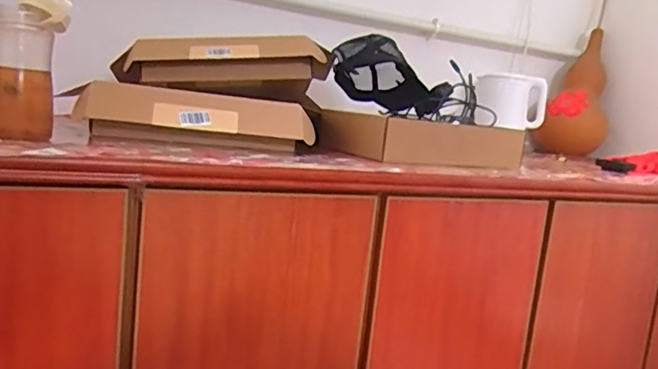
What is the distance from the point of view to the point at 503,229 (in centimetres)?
101.2

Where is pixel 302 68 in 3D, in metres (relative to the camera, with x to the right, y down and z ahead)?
(-0.055, -0.237, 1.141)

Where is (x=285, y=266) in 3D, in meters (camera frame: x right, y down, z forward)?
(-0.067, 0.127, 0.860)

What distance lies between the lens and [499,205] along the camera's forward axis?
1.005 metres

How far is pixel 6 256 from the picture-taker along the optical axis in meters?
0.704

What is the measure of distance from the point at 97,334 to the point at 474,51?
120.1 centimetres

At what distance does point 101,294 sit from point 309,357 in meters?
0.329

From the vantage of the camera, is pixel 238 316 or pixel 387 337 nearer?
pixel 238 316

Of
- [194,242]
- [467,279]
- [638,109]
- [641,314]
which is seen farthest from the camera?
[638,109]

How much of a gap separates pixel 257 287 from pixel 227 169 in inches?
7.50

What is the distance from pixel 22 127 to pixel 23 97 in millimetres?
67

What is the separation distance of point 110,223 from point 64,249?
2.57 inches

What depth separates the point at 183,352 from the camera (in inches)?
32.65

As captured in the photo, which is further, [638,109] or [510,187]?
[638,109]

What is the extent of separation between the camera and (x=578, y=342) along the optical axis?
1097mm

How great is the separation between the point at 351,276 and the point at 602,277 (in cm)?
57.9

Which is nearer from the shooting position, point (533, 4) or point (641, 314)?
point (641, 314)

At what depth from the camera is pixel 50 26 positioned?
2.520ft

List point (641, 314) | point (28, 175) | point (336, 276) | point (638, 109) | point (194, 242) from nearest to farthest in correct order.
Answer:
point (28, 175) → point (194, 242) → point (336, 276) → point (641, 314) → point (638, 109)

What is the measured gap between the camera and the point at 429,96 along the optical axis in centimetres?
116.7

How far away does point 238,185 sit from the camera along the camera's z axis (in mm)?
810

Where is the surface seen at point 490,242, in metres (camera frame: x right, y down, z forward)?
(0.292, 0.105, 1.005)

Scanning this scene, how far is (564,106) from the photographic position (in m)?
1.617
